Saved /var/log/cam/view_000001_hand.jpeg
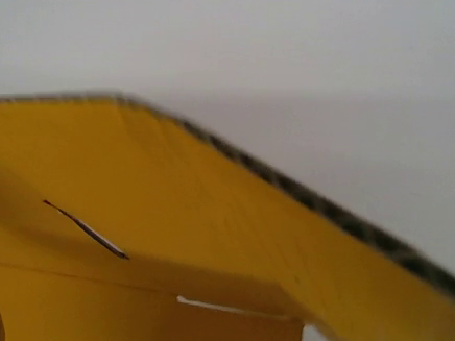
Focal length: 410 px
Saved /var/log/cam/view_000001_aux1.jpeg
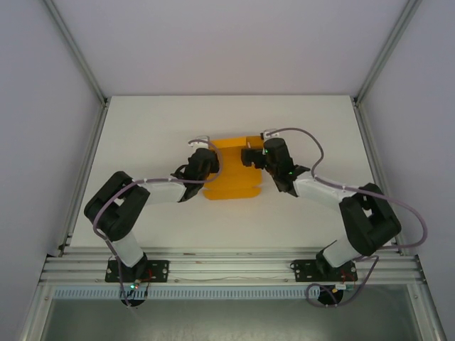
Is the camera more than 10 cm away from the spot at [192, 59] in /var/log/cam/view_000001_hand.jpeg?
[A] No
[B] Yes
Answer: B
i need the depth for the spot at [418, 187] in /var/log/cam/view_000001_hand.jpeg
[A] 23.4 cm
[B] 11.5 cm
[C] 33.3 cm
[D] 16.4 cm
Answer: A
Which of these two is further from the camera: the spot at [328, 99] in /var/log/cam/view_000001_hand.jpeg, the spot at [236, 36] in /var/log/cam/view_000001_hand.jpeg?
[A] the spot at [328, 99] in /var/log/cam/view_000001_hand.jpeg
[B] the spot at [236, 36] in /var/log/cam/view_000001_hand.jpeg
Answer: B
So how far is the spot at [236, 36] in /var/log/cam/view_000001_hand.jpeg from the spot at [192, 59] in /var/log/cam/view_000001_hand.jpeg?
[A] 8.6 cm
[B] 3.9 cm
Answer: B
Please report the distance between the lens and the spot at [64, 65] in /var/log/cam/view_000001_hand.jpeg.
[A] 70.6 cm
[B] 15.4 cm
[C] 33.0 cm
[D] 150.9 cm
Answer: C
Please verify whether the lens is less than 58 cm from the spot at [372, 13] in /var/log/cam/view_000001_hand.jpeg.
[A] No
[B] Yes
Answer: B
